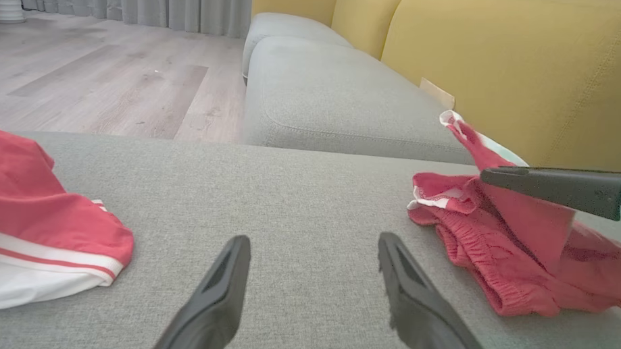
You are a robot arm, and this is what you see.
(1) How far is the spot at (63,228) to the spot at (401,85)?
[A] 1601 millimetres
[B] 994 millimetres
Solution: B
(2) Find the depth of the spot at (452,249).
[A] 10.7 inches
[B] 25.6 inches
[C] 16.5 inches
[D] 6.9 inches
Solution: A
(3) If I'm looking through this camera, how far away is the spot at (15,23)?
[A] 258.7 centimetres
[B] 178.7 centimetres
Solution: A
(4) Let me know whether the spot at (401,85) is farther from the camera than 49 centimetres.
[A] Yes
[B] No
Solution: A
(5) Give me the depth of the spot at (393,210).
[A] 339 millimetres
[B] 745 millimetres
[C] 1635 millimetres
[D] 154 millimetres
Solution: A
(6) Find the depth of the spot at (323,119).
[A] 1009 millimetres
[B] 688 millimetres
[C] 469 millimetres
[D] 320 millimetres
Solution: B
